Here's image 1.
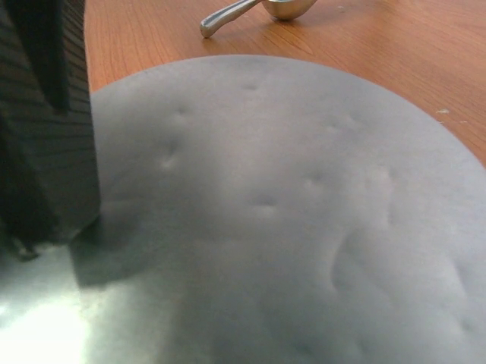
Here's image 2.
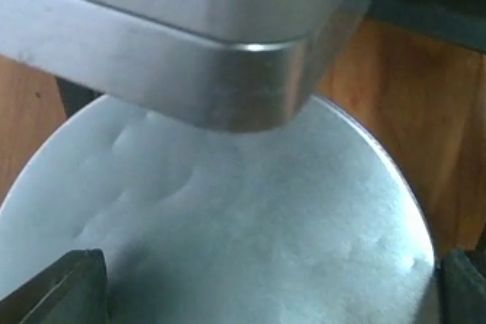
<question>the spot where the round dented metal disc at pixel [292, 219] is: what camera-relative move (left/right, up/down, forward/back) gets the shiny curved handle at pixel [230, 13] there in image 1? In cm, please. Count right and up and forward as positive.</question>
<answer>1.8, -15.2, -21.4</answer>
